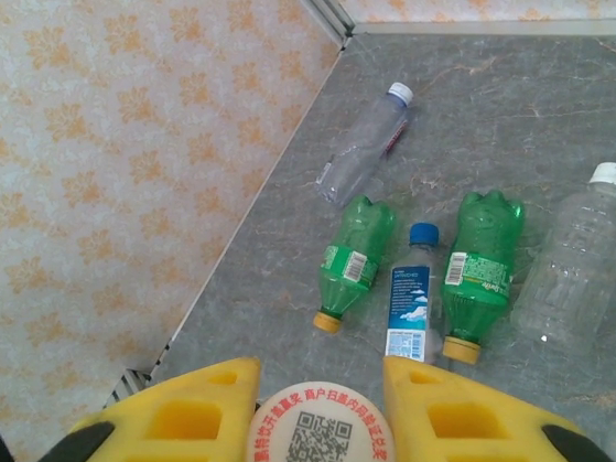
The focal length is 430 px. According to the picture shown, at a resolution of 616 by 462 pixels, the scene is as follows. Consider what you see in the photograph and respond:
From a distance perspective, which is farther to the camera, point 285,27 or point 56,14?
point 285,27

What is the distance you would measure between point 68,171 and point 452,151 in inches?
20.27

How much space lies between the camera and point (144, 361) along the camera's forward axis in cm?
77.8

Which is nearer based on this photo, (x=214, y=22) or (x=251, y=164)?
(x=214, y=22)

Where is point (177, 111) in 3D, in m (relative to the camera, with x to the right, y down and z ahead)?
(-0.201, -0.185, 0.668)

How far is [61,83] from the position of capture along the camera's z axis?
563mm

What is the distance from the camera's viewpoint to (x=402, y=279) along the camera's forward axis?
425 millimetres

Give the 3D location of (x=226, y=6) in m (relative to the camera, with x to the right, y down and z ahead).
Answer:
(-0.126, -0.348, 0.656)

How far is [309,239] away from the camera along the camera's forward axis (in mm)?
608

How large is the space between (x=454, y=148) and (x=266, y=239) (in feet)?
1.010

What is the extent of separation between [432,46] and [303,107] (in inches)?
11.00

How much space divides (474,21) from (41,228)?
66.8 centimetres

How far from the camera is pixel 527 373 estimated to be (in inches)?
14.73

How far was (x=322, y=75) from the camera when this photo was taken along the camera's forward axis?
809mm

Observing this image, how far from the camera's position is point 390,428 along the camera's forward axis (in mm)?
81

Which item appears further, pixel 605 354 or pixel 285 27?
pixel 285 27

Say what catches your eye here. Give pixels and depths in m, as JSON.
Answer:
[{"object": "cap", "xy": [321, 439], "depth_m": 0.076}, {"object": "blue-labelled bottle", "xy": [411, 297], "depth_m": 0.412}]

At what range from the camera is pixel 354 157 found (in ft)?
1.809
